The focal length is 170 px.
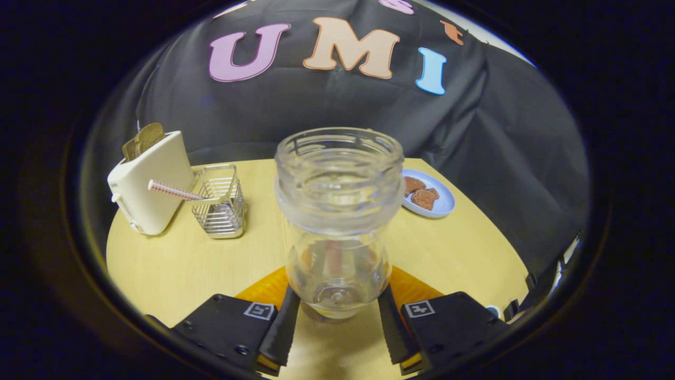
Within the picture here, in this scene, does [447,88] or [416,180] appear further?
[447,88]

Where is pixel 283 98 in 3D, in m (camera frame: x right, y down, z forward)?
(-0.198, -0.380, 0.471)

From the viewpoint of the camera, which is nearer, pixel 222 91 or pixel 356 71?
pixel 222 91

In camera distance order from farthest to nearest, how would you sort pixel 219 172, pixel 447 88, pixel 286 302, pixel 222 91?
pixel 447 88
pixel 222 91
pixel 219 172
pixel 286 302

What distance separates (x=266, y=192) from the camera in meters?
0.323

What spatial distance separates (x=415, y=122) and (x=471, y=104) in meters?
0.494

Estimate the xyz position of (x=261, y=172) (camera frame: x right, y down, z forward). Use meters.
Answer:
(-0.191, -0.066, 0.377)

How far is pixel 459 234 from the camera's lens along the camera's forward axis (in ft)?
1.088

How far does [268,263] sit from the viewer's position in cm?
20.8

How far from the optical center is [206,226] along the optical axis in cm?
20.0

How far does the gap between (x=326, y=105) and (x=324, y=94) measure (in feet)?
0.161

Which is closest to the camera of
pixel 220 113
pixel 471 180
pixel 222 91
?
pixel 222 91

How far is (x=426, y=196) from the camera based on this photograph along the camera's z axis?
0.400 metres

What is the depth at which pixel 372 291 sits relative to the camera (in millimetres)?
91

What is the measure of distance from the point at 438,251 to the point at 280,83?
0.694 metres

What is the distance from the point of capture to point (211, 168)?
0.215m

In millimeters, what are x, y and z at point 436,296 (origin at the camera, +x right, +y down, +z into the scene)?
(58, 70, 77)

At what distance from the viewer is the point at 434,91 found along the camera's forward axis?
0.572 meters

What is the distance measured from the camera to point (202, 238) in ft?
0.678

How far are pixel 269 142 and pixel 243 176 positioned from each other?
0.277 metres

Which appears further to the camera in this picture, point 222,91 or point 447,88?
point 447,88

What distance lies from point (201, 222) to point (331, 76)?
0.611 m

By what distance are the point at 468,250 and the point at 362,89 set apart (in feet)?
2.179
